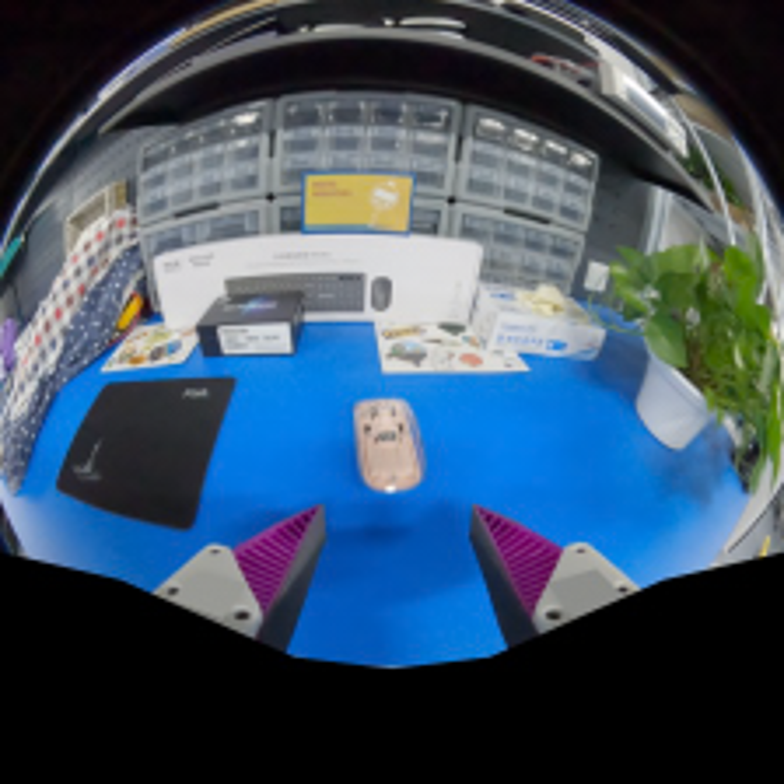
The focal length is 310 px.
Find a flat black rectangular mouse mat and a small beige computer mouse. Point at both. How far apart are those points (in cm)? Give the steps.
Flat black rectangular mouse mat: at (148, 446), depth ≈ 24.8 cm
Small beige computer mouse: at (390, 442), depth ≈ 27.2 cm
Offset across the image ≈ 26.4 cm
Depth offset = 27.2 − 24.8 = 2.4 cm
Total distance = √(offset across the image² + depth offset²) = √(26.4² + 2.4²) = 26.5 cm
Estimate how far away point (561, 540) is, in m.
0.214
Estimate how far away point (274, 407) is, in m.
0.320
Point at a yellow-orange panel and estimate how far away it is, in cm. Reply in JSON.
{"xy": [355, 204], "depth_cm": 35.8}
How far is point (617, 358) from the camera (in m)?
0.486
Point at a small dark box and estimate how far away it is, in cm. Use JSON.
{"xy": [253, 330], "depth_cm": 36.6}
